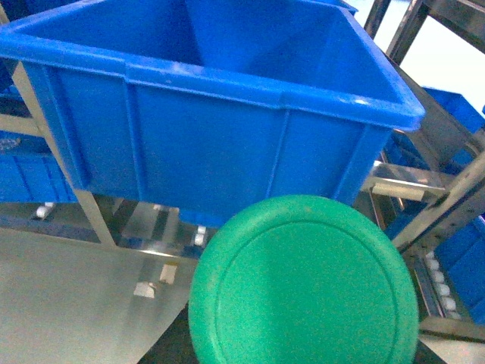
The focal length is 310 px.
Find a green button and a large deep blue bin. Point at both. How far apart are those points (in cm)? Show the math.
Green button: at (301, 282), depth ≈ 6.9 cm
Large deep blue bin: at (213, 108), depth ≈ 25.2 cm
Offset across the image ≈ 9.7 cm
Depth offset = 25.2 - 6.9 = 18.3 cm
Straight-line distance = √(offset across the image² + depth offset²) = √(9.7² + 18.3²) = 20.7 cm
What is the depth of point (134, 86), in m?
0.247
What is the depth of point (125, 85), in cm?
24.4
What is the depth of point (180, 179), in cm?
31.5
